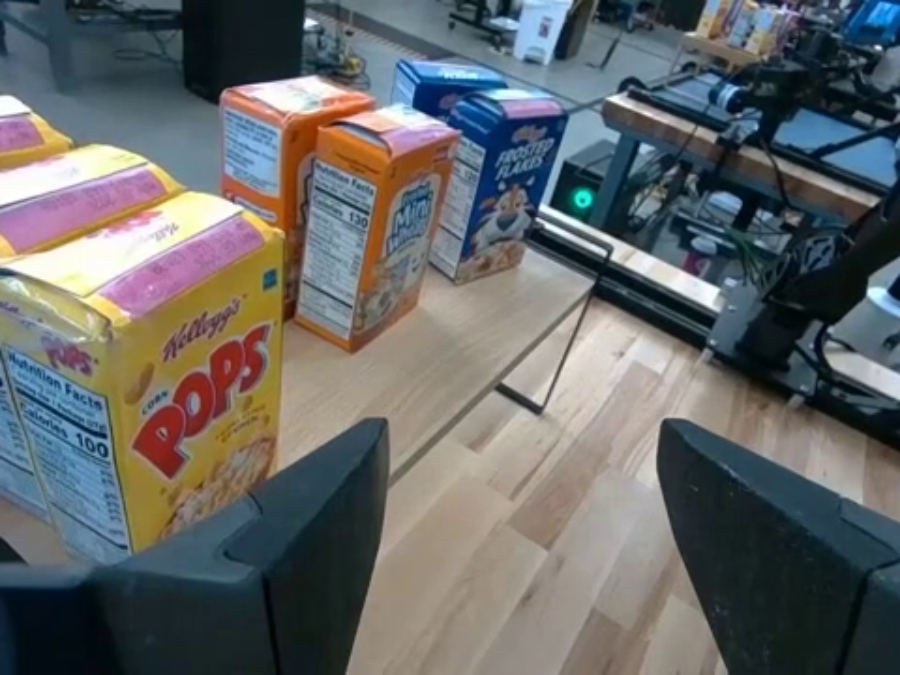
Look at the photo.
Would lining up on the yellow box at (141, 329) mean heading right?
No.
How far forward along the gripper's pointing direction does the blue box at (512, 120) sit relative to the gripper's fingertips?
29.8 centimeters.
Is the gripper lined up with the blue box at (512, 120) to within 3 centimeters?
No.
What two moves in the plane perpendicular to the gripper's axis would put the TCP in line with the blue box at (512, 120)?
Right: 1.1 centimeters; up: 5.6 centimeters.
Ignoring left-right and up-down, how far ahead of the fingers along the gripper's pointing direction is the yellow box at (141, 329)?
5.4 centimeters.
